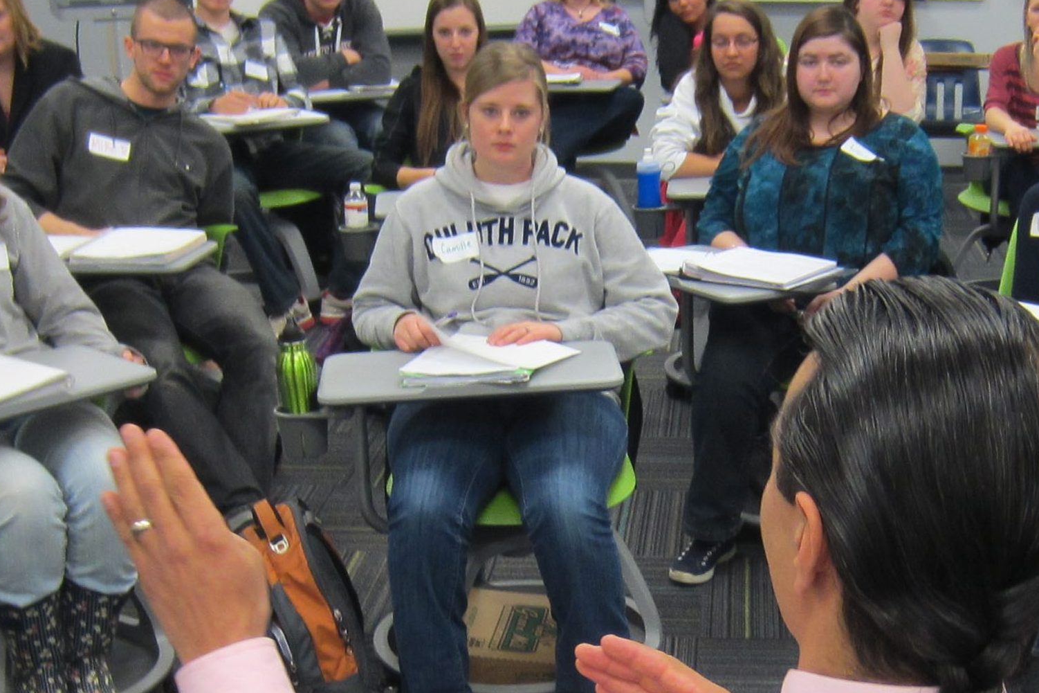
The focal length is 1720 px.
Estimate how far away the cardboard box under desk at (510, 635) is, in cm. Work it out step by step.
Endpoints: (510, 590), (510, 684)
True span ≈ 18.5 cm
Apparent span = 684 - 590 = 94 px
Depth = focal length · true span / apparent span = 1720 · 18.5 / 94 = 338.5 cm
